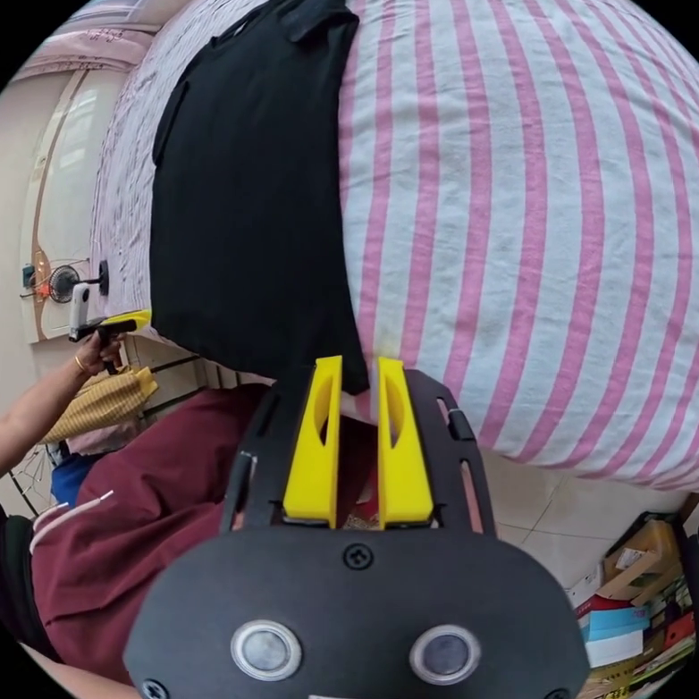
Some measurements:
Question: Distance of the point at (433, 360) from the lens in mm?
Answer: 224

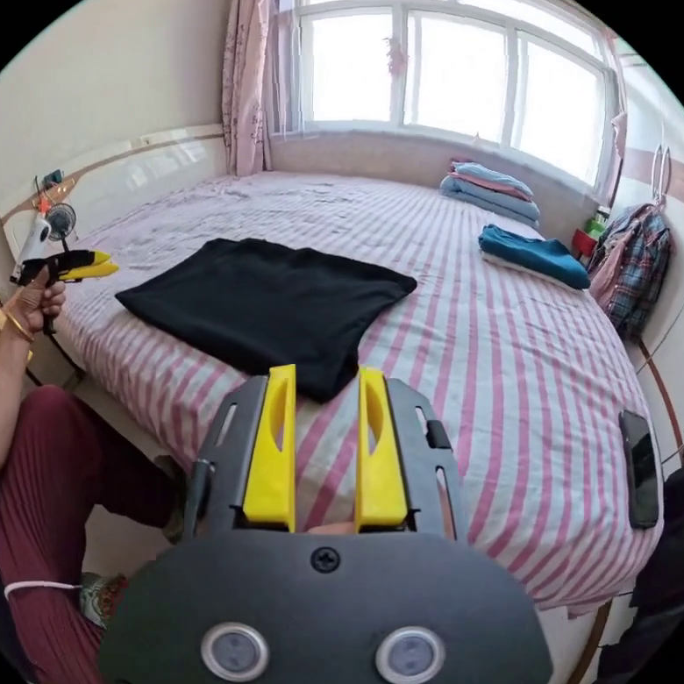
Question: Distance of the point at (230, 186) from the lens in mm?
Answer: 1946

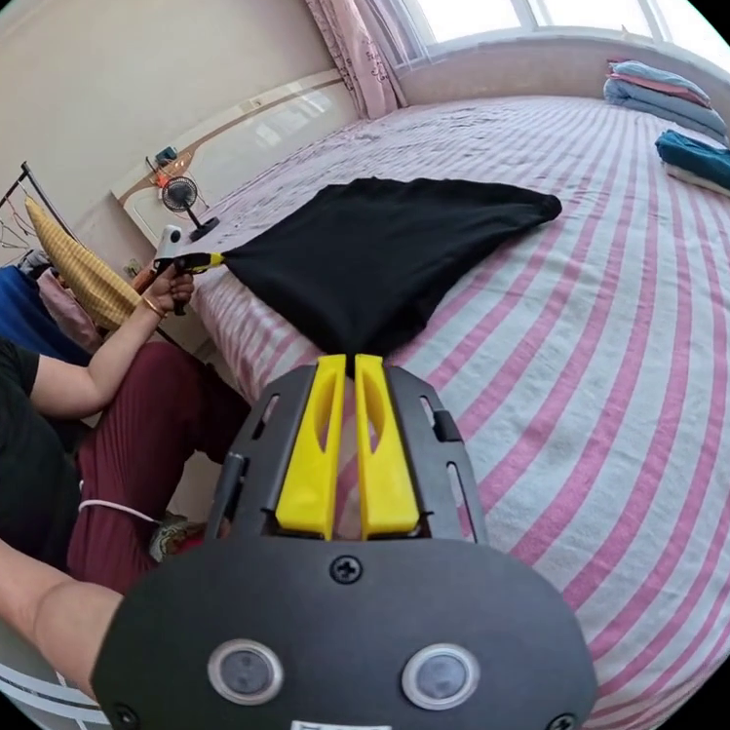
Question: Distance of the point at (195, 323) from the lens in mm?
Answer: 1766

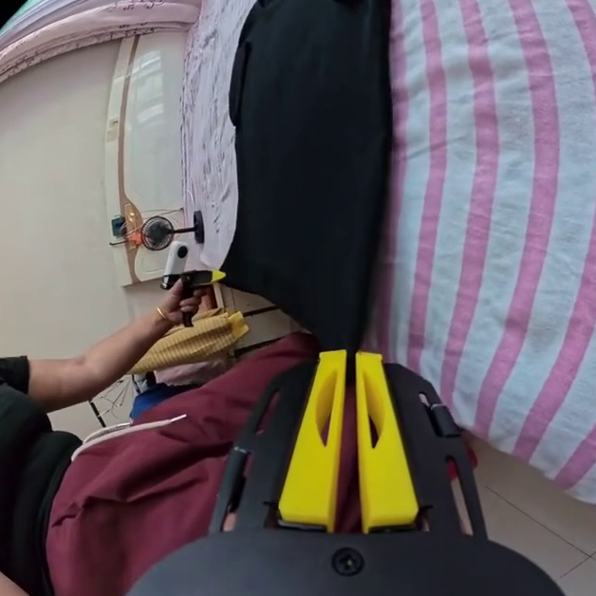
Question: Distance of the point at (561, 523) from the lens in mm?
Answer: 431

